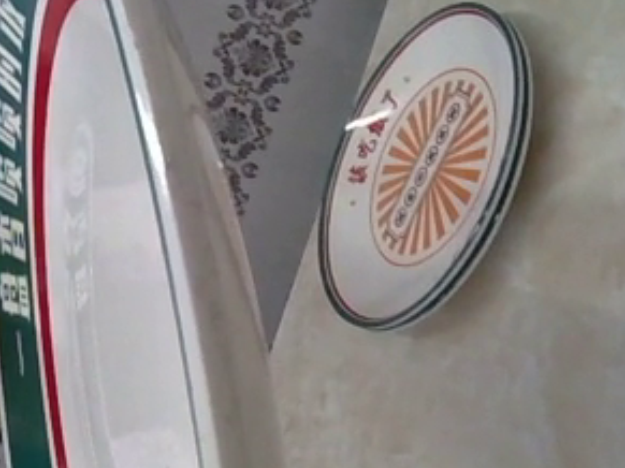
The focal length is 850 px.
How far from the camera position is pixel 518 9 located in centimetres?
50.9

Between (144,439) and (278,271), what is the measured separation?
1.911ft

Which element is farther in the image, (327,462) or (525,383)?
(327,462)

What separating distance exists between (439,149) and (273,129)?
23.2cm

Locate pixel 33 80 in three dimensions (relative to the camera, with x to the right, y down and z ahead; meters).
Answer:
(-0.058, -0.032, 0.171)

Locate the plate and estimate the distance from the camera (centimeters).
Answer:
[97, 230], 16.6 centimeters

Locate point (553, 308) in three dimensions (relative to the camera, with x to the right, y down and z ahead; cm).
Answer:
(11.3, 3.5, 40.8)

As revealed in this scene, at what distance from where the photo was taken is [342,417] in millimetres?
546

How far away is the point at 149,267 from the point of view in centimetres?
14.9

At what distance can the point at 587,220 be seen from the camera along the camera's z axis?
0.406 metres

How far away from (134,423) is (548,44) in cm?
37.8

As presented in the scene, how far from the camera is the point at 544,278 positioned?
420mm

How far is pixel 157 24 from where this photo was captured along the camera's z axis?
2.79 inches

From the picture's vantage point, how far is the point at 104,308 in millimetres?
169

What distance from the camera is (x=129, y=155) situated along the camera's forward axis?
147 mm

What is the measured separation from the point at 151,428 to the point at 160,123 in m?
0.102

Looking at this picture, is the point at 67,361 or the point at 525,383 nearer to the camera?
the point at 67,361

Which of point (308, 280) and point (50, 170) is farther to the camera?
point (308, 280)
